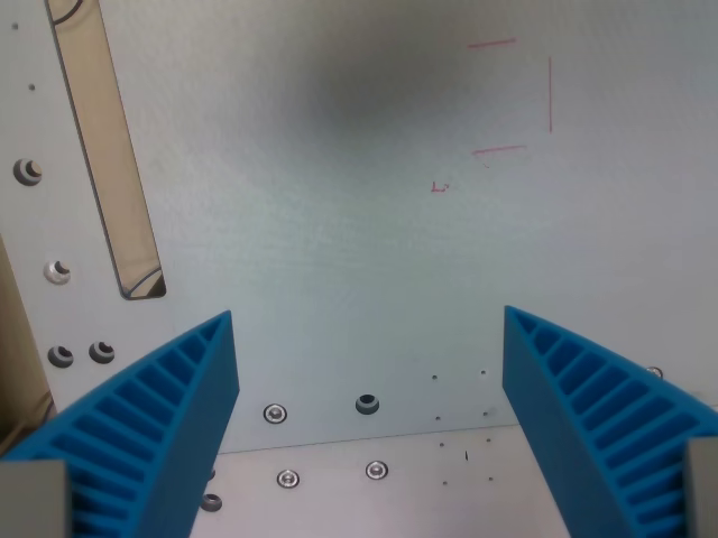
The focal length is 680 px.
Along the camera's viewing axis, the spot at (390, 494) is 53.0 centimetres out.
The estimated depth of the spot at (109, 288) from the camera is 46.9 centimetres.
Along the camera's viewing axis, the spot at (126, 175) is 44.1 centimetres out.
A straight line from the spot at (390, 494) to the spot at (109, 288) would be 26.1 centimetres long.
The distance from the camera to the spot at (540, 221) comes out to 46.0 centimetres.
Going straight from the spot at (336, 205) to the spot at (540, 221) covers 13.9 centimetres.
